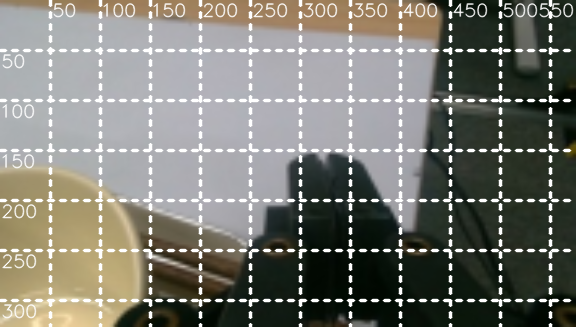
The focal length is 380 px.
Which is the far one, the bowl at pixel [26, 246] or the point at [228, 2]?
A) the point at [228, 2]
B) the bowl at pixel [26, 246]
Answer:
A)
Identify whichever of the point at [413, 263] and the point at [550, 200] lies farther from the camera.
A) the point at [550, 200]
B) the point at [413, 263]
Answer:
A)
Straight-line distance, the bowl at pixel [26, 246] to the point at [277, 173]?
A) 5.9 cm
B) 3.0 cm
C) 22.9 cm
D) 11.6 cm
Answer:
D)
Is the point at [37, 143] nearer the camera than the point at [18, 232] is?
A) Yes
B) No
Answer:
B)
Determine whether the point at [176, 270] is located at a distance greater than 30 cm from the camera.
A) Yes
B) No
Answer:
B)
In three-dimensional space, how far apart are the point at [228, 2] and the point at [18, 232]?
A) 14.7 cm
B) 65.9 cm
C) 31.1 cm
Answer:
C)
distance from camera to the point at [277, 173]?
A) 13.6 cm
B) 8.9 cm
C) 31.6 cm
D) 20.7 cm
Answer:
D)
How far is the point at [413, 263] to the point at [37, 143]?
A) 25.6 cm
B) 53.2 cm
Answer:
A)
